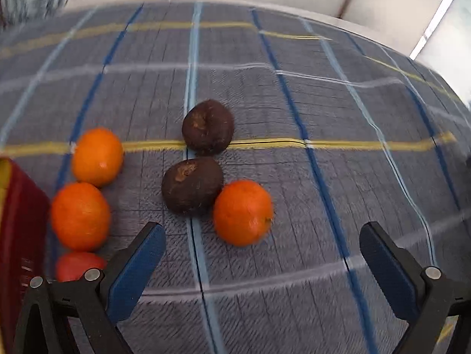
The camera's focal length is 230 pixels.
The physical width of the dark brown fruit at (208, 125) comes out to 4.1 cm.
Between the red tomato at (82, 259) and the dark brown fruit at (208, 125), the more distant from the lens is the dark brown fruit.
Going straight from the red tomato at (82, 259) to the dark brown fruit at (208, 125) covers 12.3 cm.
